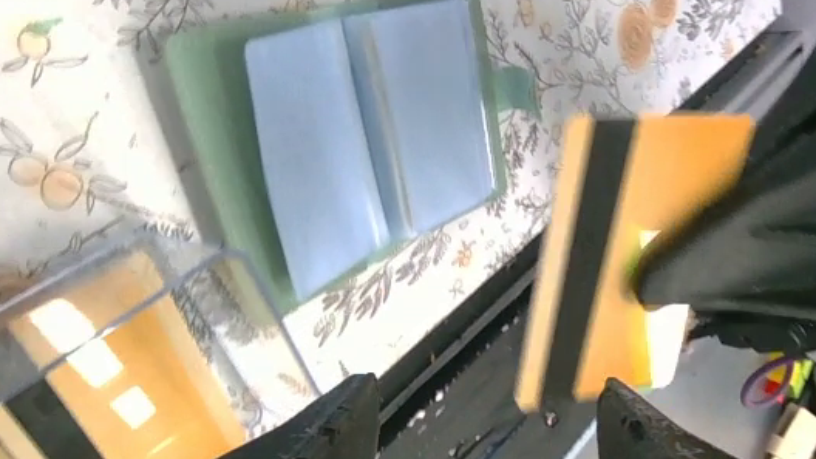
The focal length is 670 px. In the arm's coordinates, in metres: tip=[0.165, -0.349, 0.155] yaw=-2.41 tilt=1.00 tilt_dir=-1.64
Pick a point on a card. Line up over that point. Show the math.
Card: pixel (623, 252)
Going straight down, the gripper lands at: (193, 292)
Error right in the image ≈ 0.050 m
Error up in the image ≈ 0.025 m
Image right, in the arm's axes = (cos(yaw), sin(yaw)) = (cos(-2.41), sin(-2.41)) = (-0.744, -0.668)
Image up, in the arm's axes = (-sin(yaw), cos(yaw)) = (0.668, -0.744)
Move = error right × image right + error up × image up = 0.050 × (-0.744, -0.668) + 0.025 × (0.668, -0.744) = (-0.021, -0.052) m
New position = tip + move = (0.165, -0.349) + (-0.021, -0.052) = (0.144, -0.401) m
Distance to move = √((-0.021)² + (-0.052)²) = 0.056 m
Lined up already (within 0.02 m)? 0.056 ≥ 0.02, so no
